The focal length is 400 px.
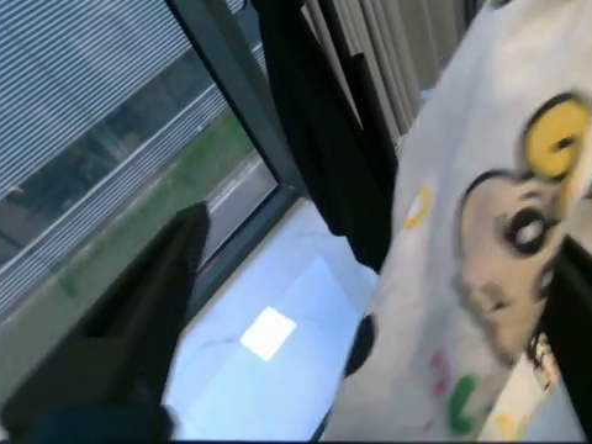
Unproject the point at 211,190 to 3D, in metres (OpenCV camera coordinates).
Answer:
(-0.274, -0.103, 1.363)

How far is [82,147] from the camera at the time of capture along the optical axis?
106.3 centimetres

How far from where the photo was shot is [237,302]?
51.10 inches

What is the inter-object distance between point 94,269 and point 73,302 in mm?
105

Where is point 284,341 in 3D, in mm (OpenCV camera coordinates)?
(-30, 337, 1149)

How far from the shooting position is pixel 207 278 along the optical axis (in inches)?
54.63

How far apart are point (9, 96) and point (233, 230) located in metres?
0.744

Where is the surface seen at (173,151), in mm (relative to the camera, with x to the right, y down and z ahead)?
(-360, -210, 1234)

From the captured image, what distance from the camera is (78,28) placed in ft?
3.229

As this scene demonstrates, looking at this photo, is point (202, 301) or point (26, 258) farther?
point (202, 301)

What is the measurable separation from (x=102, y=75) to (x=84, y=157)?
8.28 inches

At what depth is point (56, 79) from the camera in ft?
3.226

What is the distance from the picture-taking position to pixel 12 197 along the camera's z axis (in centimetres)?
99.5

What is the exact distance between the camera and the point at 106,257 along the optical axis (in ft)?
3.921

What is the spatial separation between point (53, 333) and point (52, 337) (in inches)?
0.45

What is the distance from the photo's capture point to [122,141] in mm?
1126

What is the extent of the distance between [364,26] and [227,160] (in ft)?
2.010

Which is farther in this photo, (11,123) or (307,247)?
(307,247)

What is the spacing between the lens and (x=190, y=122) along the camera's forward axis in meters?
1.251

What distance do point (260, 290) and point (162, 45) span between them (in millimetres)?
762

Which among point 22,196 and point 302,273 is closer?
point 22,196
